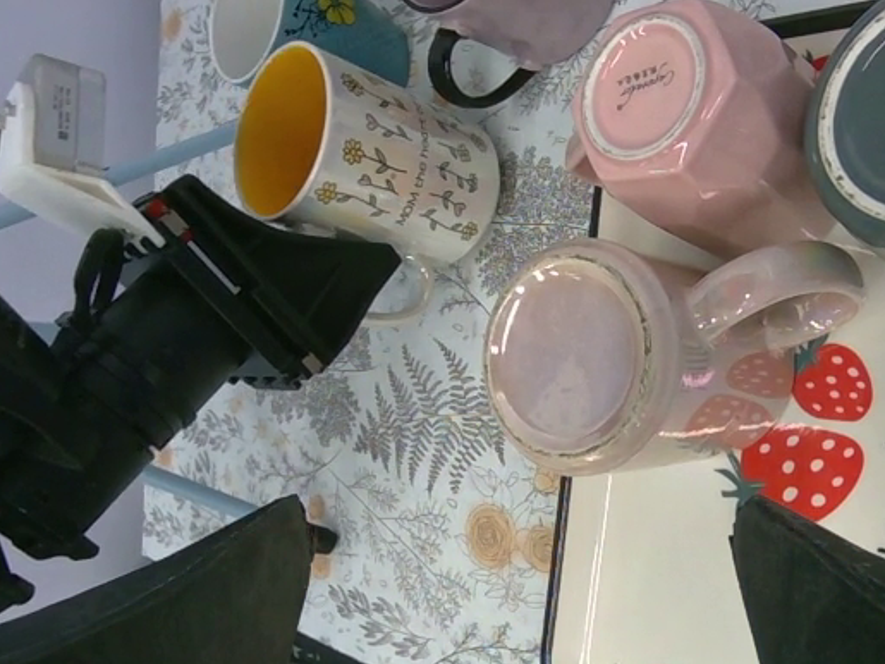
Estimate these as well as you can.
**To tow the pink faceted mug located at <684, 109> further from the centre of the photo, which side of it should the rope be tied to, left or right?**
right

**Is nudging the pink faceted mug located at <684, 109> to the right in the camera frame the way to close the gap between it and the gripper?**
no

